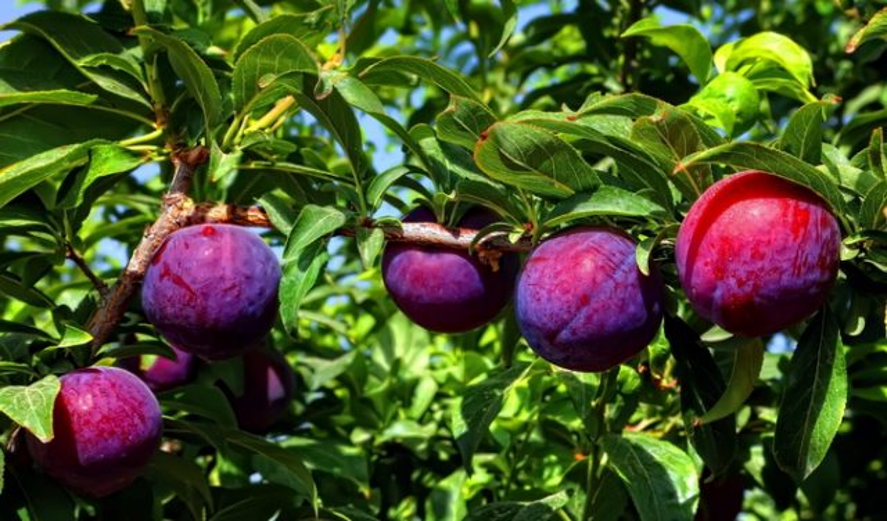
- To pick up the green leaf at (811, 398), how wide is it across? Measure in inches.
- 0.9 inches
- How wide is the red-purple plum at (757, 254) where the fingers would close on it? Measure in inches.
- 2.4 inches
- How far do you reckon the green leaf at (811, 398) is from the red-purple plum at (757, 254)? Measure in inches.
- 3.0 inches
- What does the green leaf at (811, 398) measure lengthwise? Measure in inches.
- 2.6 inches
